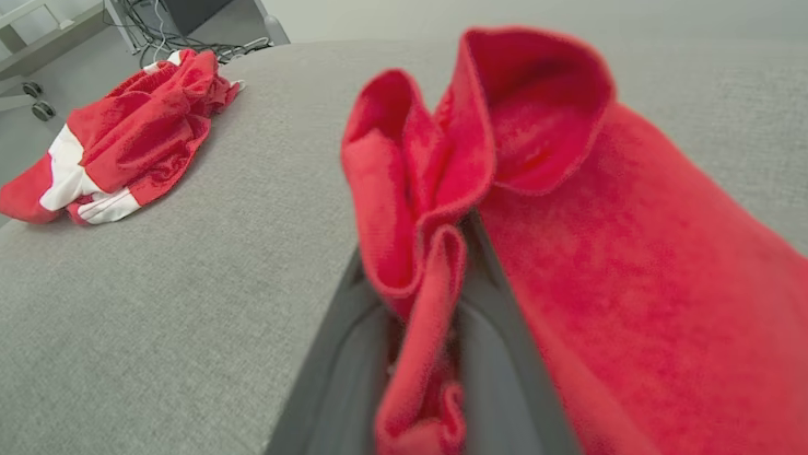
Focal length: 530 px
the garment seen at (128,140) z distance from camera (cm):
37
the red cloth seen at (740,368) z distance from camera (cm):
13
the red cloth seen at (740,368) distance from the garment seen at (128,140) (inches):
15
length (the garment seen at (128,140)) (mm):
195
